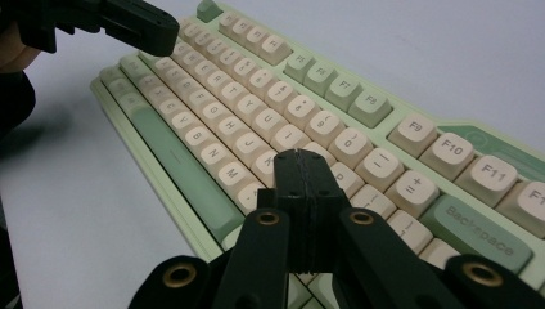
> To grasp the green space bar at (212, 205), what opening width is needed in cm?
1.7 centimetres.
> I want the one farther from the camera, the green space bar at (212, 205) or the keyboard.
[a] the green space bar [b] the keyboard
b
